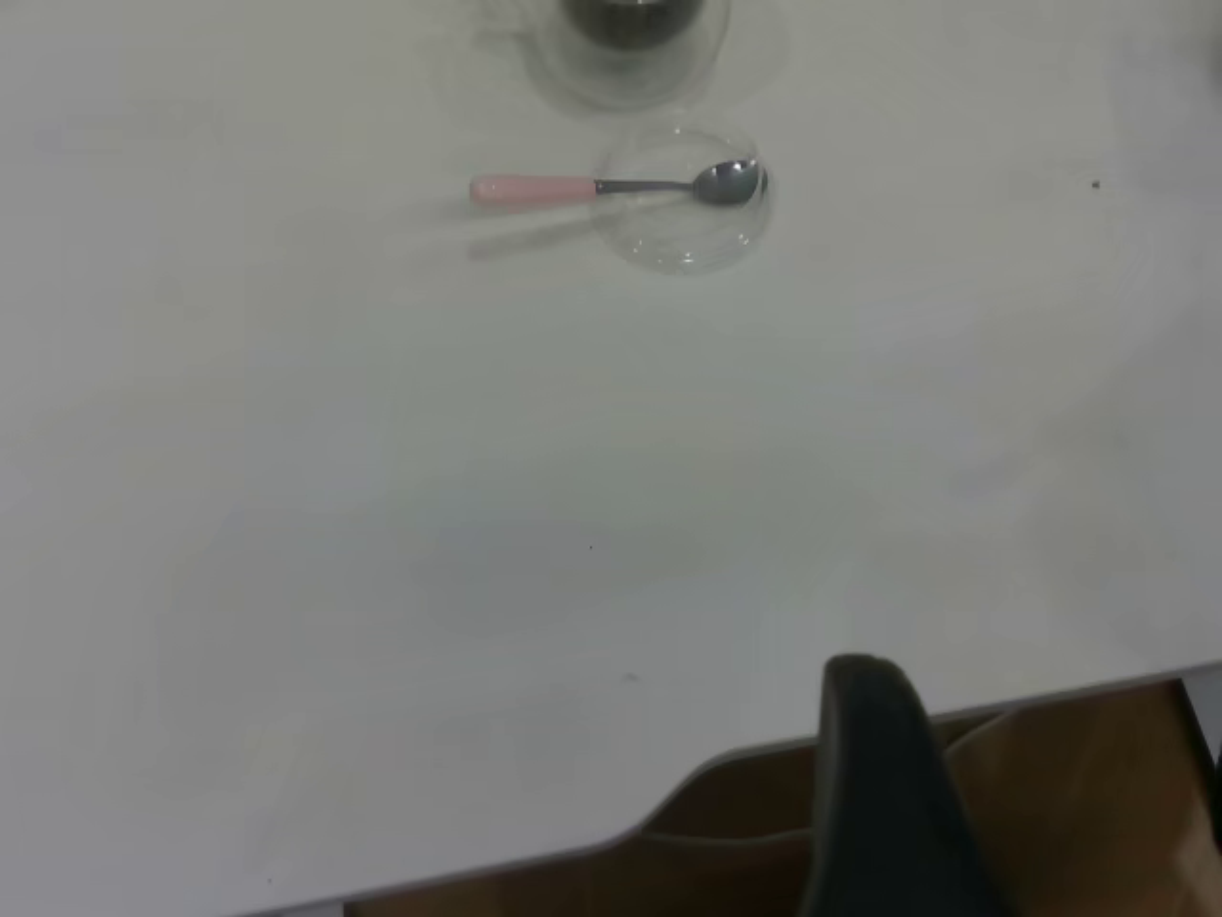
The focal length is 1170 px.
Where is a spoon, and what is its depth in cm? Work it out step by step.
Location: (722, 186)
Opposite edges: (472, 200), (766, 180)
Size in the image = sqrt((766 - 472)^2 + (200 - 180)^2) = 295 px
Real size ≈ 14.4 cm
Depth = focal length * real size / size in the image = 1170 * 14.4 / 295 = 57.1 cm
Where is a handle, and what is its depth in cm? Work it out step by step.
Location: (489, 190)
Opposite edges: (470, 191), (596, 191)
Size in the image = 596 - 470 = 126 px
Real size ≈ 6.1 cm
Depth = focal length * real size / size in the image = 1170 * 6.1 / 126 = 56.6 cm
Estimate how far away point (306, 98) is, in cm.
59.8
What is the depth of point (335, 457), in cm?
51.2
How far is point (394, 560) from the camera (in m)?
0.49
